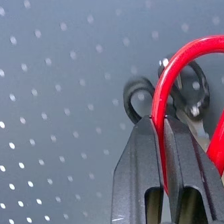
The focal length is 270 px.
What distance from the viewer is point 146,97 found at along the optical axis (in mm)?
248

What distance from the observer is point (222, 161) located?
0.102m

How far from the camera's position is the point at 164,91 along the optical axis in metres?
0.123

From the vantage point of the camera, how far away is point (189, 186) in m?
0.081

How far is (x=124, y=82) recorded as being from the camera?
0.811 feet

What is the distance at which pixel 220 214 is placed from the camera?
71 mm

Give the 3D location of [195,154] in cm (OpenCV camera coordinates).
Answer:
(3.0, 1.6, 9.3)

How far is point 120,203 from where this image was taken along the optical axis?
0.079 m

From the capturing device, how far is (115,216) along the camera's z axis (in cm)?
7.5

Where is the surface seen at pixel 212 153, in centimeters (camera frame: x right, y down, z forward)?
(4.1, 1.7, 10.5)
